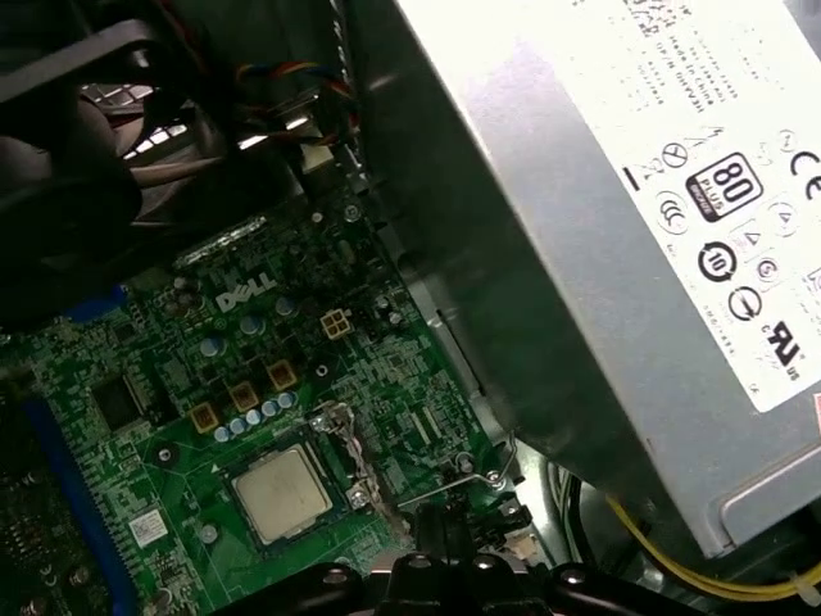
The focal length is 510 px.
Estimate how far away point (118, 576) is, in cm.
20.3
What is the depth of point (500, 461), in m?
0.229
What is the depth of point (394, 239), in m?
0.235
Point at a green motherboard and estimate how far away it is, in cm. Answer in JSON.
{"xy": [252, 413], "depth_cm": 21.0}
